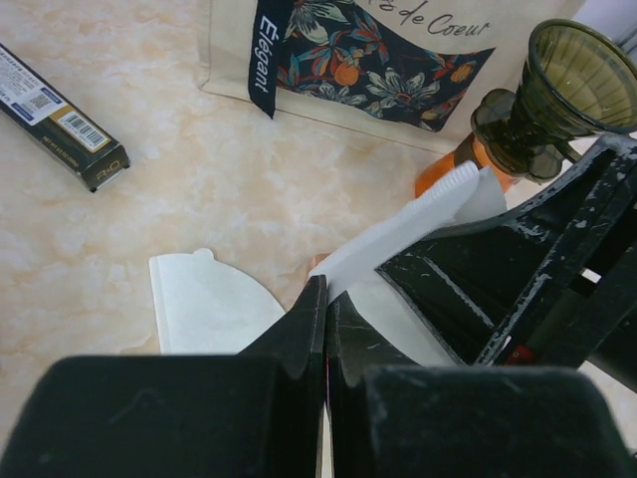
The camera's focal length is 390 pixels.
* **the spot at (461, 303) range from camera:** 0.163 m
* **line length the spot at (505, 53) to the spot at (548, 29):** 0.069 m
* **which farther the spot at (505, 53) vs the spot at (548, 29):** the spot at (505, 53)
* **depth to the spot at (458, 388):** 0.032 m
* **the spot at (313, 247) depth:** 0.401 m
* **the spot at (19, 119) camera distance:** 0.333 m
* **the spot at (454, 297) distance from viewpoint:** 0.166 m
